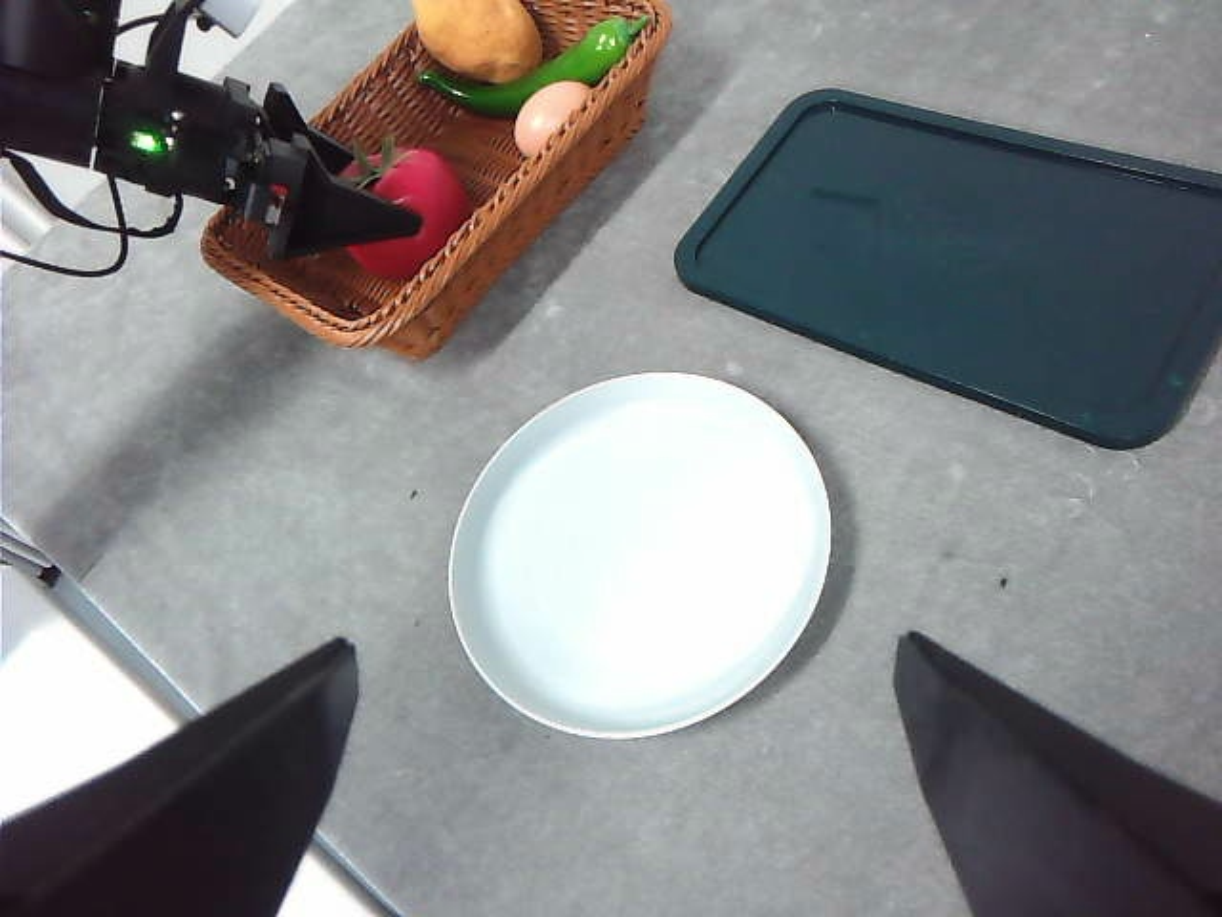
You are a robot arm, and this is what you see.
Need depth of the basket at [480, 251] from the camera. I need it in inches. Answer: Maybe 19.7 in.
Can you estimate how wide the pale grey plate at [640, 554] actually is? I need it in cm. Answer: Around 18.4 cm, I'd say.
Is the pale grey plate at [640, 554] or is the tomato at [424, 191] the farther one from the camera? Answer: It's the tomato.
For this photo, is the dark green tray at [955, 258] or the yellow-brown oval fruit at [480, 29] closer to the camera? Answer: It looks like the dark green tray is nearer.
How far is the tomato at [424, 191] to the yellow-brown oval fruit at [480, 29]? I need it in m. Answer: ~0.135 m
